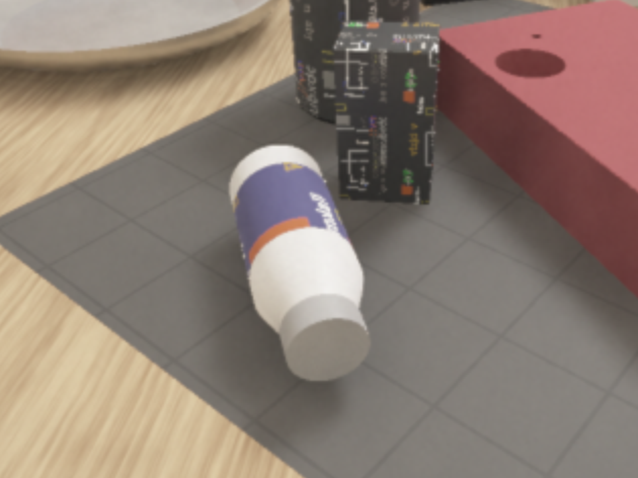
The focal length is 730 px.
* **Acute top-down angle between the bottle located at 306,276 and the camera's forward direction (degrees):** 10°
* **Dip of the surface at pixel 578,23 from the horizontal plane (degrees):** 0°
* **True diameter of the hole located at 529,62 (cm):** 3.7 cm
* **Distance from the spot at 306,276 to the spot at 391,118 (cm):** 10.5 cm
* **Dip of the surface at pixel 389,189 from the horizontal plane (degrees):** 90°
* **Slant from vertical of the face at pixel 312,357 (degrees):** 0°
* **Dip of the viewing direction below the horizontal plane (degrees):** 37°
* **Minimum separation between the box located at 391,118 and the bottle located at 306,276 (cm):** 1.5 cm
